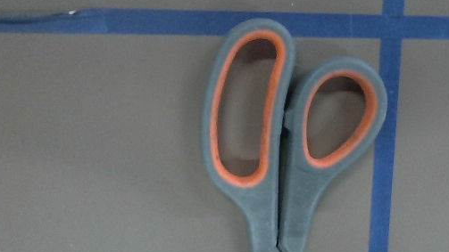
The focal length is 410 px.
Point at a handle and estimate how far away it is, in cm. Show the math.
Position in the image: (253, 191)
Opposite edges: (202, 137), (278, 144)
Span in the image = √((278 − 202)² + (144 − 137)²) = 76 px
Physical span ≈ 3.3 cm
Depth = focal length × physical span ÷ span in the image = 410 × 3.3 ÷ 76 = 17.8 cm
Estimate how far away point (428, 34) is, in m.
0.184
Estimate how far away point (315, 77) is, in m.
0.172
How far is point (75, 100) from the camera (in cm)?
16.9
